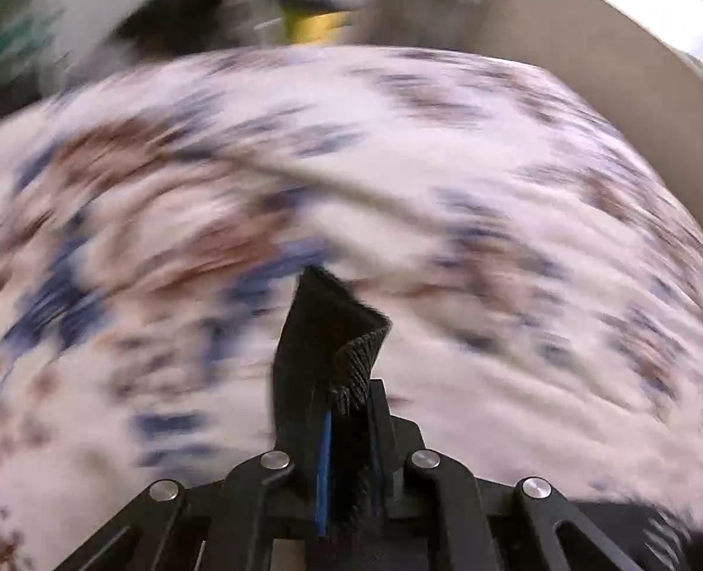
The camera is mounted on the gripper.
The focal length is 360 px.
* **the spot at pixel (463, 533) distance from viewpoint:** 5 cm
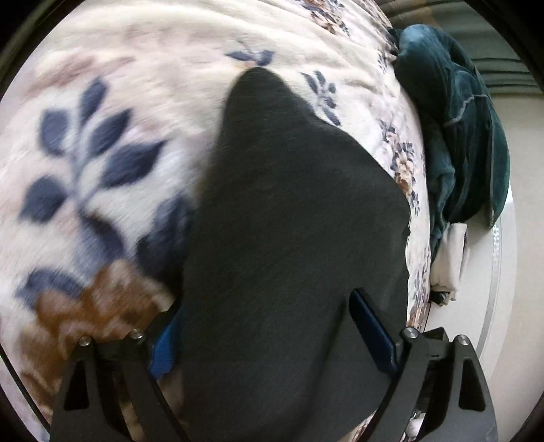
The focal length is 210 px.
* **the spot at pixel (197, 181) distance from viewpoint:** 9 cm
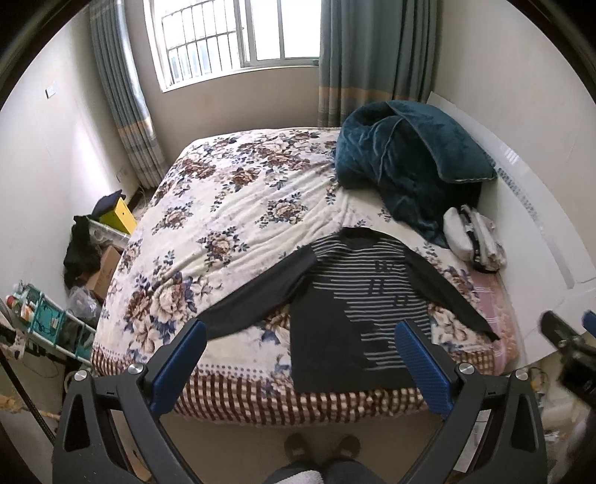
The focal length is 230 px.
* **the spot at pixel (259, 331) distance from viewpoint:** 66 cm
